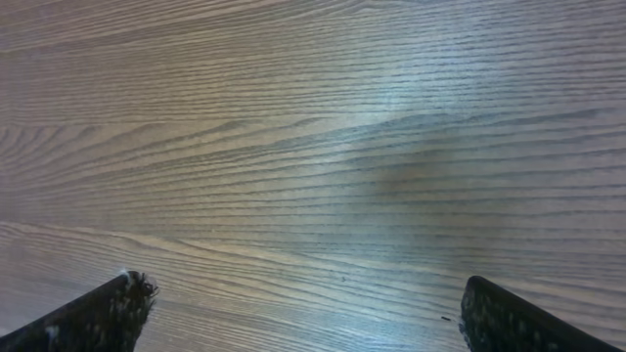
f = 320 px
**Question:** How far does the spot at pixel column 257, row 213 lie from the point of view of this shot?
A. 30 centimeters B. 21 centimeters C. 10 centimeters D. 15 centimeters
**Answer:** A.

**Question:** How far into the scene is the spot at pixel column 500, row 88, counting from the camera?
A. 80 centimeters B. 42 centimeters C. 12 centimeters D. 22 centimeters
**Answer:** D.

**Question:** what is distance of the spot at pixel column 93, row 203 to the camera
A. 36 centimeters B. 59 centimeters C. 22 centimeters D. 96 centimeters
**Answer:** A.

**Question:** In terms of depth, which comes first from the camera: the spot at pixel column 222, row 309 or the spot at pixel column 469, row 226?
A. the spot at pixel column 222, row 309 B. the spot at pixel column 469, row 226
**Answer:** B.

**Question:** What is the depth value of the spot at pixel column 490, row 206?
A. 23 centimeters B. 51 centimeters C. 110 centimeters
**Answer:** A.

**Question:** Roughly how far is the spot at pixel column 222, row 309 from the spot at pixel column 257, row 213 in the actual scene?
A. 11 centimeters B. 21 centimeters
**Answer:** A.

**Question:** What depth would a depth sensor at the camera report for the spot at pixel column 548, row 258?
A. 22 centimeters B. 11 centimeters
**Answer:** A.

